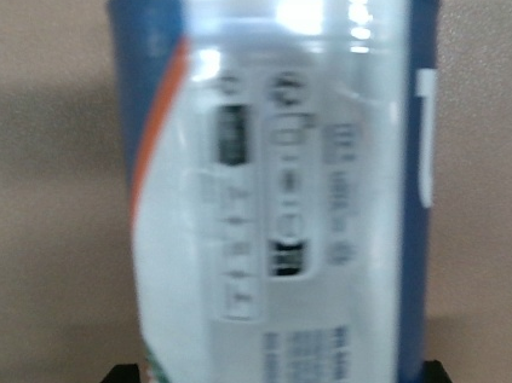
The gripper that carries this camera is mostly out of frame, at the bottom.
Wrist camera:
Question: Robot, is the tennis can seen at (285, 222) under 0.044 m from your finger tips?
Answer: no

